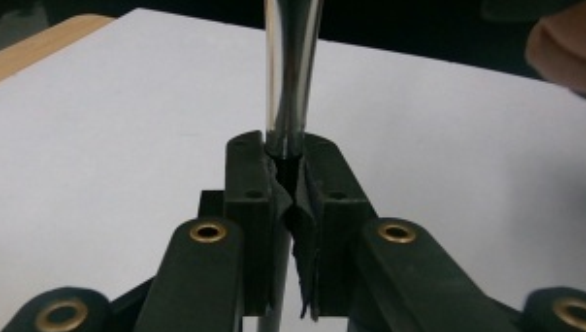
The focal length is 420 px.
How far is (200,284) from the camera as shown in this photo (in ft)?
0.206

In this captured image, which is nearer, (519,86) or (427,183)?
(427,183)

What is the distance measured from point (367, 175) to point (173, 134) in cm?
15.0

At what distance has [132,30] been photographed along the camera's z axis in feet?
1.557

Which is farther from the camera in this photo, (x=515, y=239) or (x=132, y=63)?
(x=132, y=63)

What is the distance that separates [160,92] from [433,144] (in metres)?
0.235

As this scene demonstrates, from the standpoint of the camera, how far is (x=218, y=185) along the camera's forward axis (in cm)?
28.1

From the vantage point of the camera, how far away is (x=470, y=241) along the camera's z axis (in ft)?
0.854

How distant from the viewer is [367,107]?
1.232 ft

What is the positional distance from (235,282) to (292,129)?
0.151 feet

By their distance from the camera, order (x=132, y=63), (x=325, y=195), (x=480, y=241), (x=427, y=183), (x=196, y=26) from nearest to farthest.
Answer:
(x=325, y=195), (x=480, y=241), (x=427, y=183), (x=132, y=63), (x=196, y=26)

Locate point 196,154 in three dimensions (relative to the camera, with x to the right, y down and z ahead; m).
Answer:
(-0.071, -0.008, 0.305)

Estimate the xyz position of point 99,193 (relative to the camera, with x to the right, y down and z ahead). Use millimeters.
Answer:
(-127, 18, 265)

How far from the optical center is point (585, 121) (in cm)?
38.1

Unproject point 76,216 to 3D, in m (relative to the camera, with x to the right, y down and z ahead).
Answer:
(-0.134, 0.031, 0.247)

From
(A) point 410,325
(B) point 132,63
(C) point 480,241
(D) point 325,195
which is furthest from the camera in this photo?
(B) point 132,63

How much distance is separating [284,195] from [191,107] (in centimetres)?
27.4

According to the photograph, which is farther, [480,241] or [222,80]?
[222,80]

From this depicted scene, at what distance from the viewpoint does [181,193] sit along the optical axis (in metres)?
0.272

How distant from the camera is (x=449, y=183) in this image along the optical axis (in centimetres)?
30.3

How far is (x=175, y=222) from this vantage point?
252 millimetres

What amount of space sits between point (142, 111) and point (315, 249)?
0.296 meters

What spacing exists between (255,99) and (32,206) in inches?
7.78
